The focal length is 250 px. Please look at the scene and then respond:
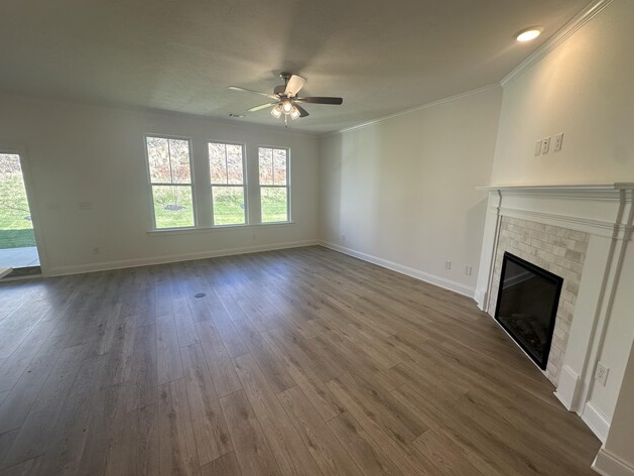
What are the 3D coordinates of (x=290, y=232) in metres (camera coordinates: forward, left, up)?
(6.28, 0.65, 0.14)

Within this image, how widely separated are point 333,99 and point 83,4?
2036 mm

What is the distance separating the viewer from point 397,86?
122 inches

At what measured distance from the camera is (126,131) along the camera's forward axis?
4.29m

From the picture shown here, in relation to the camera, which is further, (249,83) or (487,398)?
(249,83)

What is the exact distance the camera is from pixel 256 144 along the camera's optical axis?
18.0 feet

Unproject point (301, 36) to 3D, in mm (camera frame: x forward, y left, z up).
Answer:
(2122, 126, 1674)

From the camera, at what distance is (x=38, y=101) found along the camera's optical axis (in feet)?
12.0

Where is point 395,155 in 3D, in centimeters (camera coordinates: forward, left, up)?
(437, -135, 141)

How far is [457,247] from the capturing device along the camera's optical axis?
361 cm

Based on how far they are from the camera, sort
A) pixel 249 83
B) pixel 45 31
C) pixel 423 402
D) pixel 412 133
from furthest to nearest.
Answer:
pixel 412 133 → pixel 249 83 → pixel 45 31 → pixel 423 402

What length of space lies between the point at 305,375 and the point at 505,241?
8.18 feet

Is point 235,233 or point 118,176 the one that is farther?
point 235,233

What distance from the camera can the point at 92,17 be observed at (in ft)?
6.27

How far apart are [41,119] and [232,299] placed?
391 centimetres

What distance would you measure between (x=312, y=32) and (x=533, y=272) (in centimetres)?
279

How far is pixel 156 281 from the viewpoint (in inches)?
154

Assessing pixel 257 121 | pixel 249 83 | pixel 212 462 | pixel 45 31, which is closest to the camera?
pixel 212 462

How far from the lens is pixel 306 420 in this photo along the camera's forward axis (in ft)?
5.23

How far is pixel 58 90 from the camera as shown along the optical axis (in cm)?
337

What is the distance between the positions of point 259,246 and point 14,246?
15.6ft

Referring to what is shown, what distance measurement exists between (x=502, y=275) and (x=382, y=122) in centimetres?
314

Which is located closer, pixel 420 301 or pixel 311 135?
pixel 420 301
